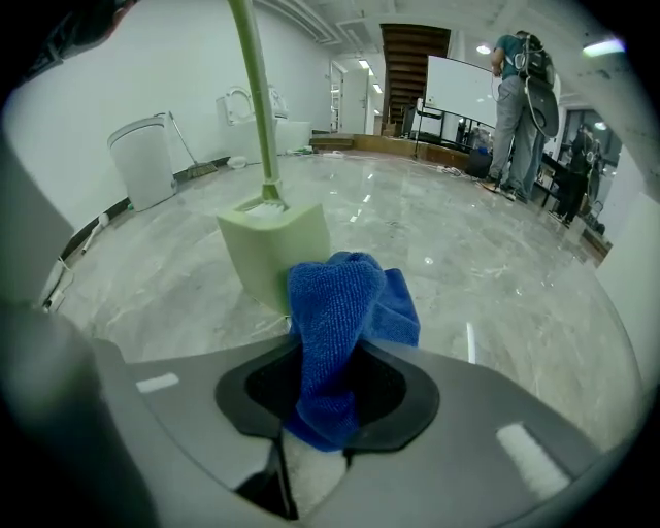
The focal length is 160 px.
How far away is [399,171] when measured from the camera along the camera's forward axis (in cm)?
86.5

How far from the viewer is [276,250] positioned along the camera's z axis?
4.52 inches

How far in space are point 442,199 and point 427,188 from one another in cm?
14.4

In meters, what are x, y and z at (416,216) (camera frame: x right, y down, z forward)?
(0.225, -0.110, 0.368)

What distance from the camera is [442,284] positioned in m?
0.198

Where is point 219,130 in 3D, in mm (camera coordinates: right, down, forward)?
(-1274, -1475, 1253)

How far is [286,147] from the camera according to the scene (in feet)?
5.458

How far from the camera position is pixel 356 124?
347.6 cm

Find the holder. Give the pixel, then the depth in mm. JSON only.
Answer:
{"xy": [270, 248], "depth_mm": 112}

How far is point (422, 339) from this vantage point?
14.2cm

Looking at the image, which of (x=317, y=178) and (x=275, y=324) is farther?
(x=317, y=178)

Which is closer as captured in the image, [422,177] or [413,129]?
[422,177]

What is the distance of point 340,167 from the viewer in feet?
2.831

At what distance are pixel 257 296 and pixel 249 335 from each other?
0.151 feet

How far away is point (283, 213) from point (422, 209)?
43.0 centimetres

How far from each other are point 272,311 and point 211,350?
0.265ft

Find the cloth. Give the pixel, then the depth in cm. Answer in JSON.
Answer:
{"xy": [342, 309], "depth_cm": 8.4}

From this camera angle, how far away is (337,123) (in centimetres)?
372.0

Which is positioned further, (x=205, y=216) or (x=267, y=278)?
(x=205, y=216)
